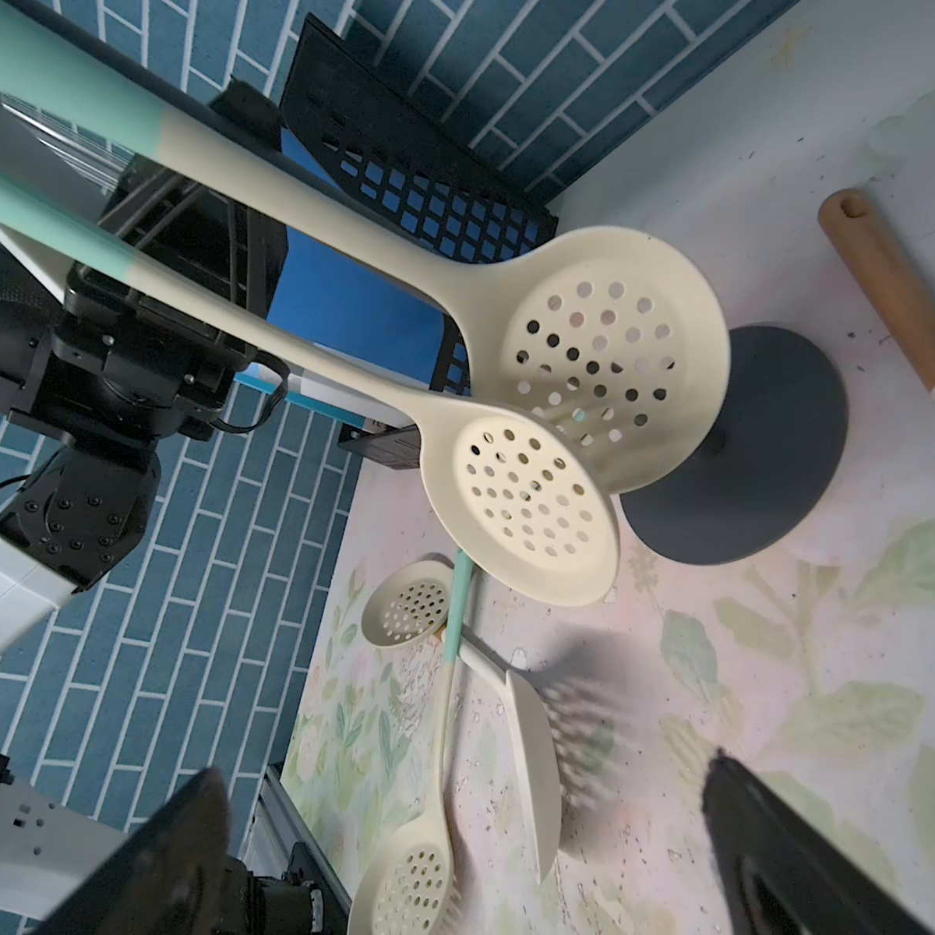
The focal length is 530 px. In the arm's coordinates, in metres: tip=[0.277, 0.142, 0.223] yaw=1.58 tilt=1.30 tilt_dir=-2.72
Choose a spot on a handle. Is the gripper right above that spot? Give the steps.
Handle: pixel (869, 248)
Going straight down, the gripper lands at: (927, 841)
Offset right in the image ≈ 0.084 m (measured parallel to the ground, though from here the point appears left of the landing spot)
Offset up in the image ≈ 0.227 m
Image right, in the arm's axes = (cos(yaw), sin(yaw)) = (cos(1.58), sin(1.58)) = (-0.009, 1.000)
Image up, in the arm's axes = (-sin(yaw), cos(yaw)) = (-1.000, -0.009)
Move = offset right · image right + offset up · image up = 0.084 · (-0.009, 1.000) + 0.227 · (-1.000, -0.009) = (-0.228, 0.082) m
New position = tip + move = (0.277, 0.142) + (-0.228, 0.082) = (0.049, 0.224) m
Length of the move = √((-0.228)² + 0.082²) = 0.242 m
Lined up (within 0.02 m)? 0.242 ≥ 0.02, so no
